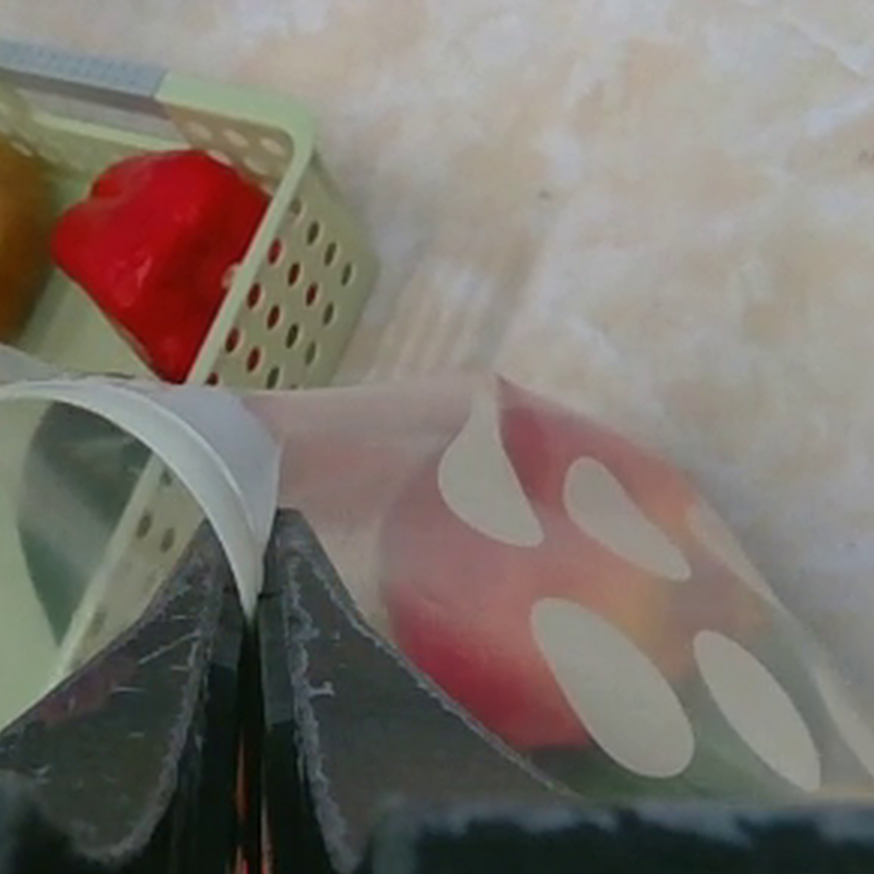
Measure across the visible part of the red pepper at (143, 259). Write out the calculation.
Real size ≈ 6.1 cm
Edge pixels: (111, 320), (200, 153)
Size in the image = √((200 − 111)² + (320 − 153)²) = 189 px
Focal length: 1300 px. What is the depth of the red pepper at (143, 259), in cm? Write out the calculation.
Distance = focal length × real size ÷ size in the image = 1300 × 6.1 ÷ 189 = 42.0 cm
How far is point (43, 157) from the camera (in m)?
0.508
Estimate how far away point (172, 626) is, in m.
0.105
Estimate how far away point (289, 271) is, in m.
0.404
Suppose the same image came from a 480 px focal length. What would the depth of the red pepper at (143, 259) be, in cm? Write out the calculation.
Distance = focal length × real size ÷ size in the image = 480 × 6.1 ÷ 189 = 15.5 cm
